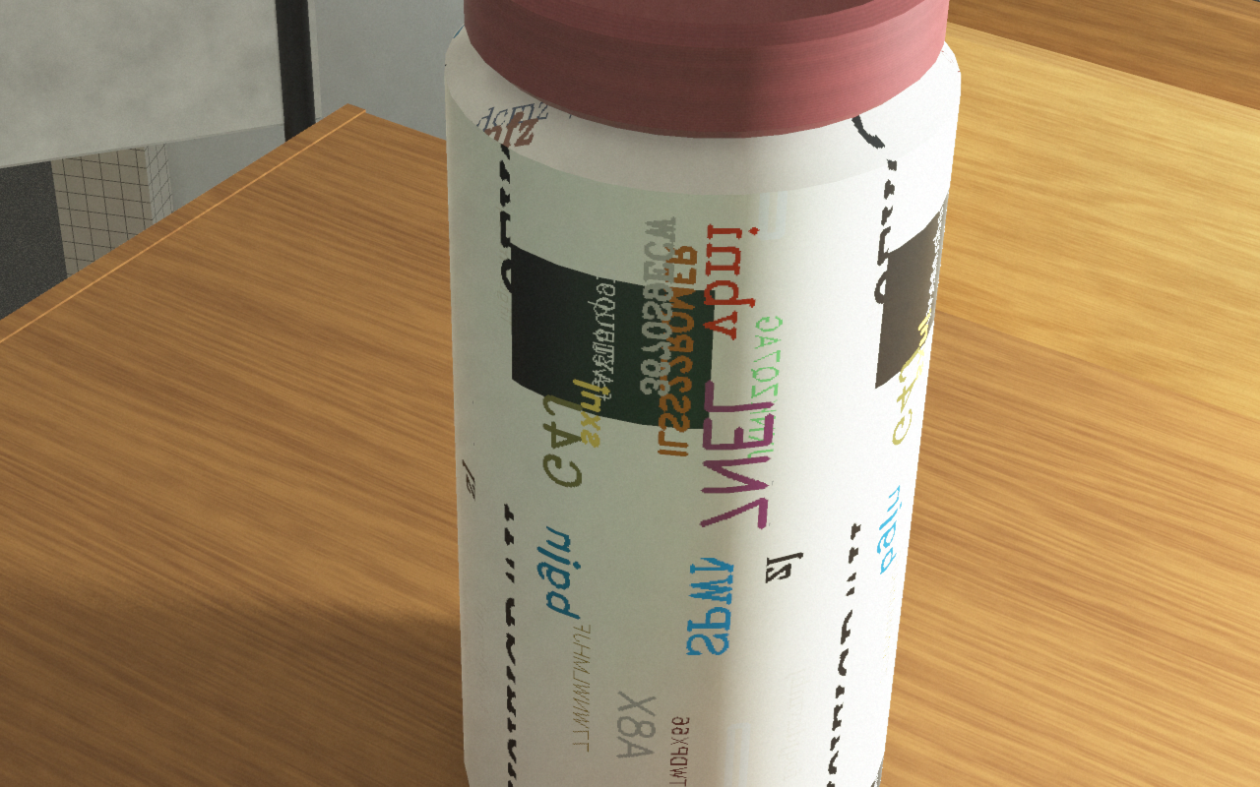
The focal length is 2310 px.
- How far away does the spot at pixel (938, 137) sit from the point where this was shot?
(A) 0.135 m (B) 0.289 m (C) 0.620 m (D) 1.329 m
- B
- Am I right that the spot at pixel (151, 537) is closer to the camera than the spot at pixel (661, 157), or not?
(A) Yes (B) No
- B
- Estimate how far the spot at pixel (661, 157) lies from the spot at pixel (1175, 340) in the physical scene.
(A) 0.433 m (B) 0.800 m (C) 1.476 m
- A
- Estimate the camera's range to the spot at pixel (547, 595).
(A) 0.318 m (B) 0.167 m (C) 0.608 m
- A
